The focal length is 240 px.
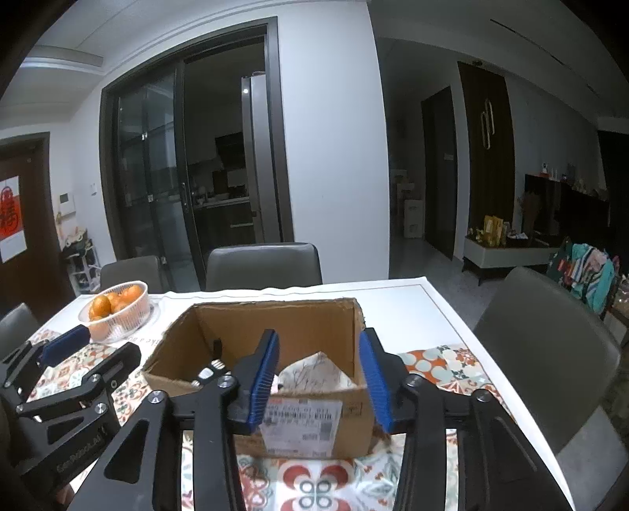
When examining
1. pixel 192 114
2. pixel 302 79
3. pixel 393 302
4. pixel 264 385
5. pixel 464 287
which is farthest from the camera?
pixel 192 114

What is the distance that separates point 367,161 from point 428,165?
2216mm

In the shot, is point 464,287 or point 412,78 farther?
point 412,78

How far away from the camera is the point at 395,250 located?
9.903ft

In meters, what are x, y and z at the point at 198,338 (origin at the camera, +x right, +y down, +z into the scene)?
(-0.168, 0.118, 0.307)

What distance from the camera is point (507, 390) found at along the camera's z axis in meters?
0.241

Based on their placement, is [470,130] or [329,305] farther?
[470,130]

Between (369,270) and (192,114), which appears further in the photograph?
(192,114)

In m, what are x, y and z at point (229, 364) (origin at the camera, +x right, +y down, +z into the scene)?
(-0.135, 0.168, 0.336)

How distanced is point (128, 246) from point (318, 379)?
2.130m

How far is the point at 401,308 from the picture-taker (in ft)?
1.716

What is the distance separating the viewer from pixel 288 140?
127.3cm

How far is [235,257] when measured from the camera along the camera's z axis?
0.718m

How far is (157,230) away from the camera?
1.574 meters

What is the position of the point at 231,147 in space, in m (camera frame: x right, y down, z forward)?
(-1.221, -1.618, 3.206)

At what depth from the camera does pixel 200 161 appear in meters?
3.276

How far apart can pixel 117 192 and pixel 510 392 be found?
2389 mm

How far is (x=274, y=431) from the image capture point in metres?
0.185

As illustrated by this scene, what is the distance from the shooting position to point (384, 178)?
1.327 metres

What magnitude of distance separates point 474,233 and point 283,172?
1.912 metres

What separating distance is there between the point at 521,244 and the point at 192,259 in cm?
302.0

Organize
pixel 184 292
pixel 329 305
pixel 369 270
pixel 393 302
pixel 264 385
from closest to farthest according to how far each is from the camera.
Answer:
pixel 264 385 → pixel 329 305 → pixel 393 302 → pixel 369 270 → pixel 184 292

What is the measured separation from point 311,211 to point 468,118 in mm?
1908
